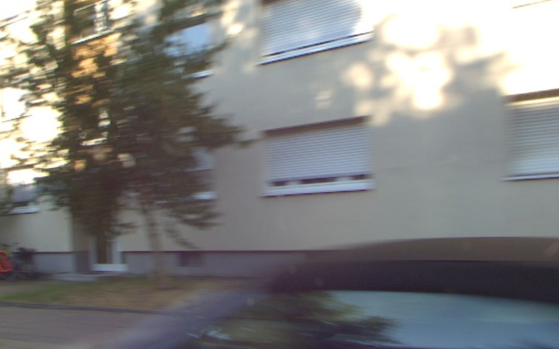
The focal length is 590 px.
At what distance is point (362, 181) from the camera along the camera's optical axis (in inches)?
473

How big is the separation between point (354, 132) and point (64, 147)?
565 centimetres

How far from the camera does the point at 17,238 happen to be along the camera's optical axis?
17451 mm

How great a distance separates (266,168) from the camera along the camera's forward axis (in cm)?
1313

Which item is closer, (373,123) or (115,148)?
(115,148)

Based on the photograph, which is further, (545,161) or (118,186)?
(118,186)

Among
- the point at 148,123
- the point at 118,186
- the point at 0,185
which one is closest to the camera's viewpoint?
the point at 148,123

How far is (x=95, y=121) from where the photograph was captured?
1122cm

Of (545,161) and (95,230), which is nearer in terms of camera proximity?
(545,161)

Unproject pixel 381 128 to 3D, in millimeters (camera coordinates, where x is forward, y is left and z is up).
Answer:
(11664, -1915, 807)

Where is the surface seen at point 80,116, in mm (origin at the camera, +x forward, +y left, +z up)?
(10610, 3614, 1010)

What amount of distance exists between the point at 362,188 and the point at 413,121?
1.52m

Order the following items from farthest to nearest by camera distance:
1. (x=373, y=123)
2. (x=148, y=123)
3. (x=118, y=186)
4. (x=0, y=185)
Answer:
1. (x=0, y=185)
2. (x=373, y=123)
3. (x=118, y=186)
4. (x=148, y=123)

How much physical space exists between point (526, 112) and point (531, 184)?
3.92 ft

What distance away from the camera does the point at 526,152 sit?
415 inches

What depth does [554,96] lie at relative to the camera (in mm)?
10372

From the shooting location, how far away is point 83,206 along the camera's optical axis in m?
10.7

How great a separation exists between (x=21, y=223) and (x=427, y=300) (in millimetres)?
17655

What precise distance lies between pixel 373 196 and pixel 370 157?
731mm

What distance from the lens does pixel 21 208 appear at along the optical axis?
17.8 meters

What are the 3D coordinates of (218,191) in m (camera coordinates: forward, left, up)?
(13.55, 1.41, -0.39)

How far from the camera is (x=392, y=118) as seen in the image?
11549mm

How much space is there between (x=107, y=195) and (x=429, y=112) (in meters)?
6.06
